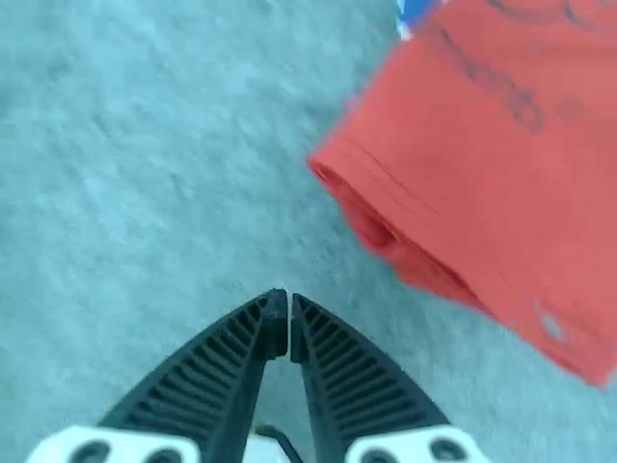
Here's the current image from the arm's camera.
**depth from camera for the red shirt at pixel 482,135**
Estimated at 19.1 cm.

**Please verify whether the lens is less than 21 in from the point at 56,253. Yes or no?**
yes

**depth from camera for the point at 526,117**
The point at 526,117 sits about 19.6 cm away.

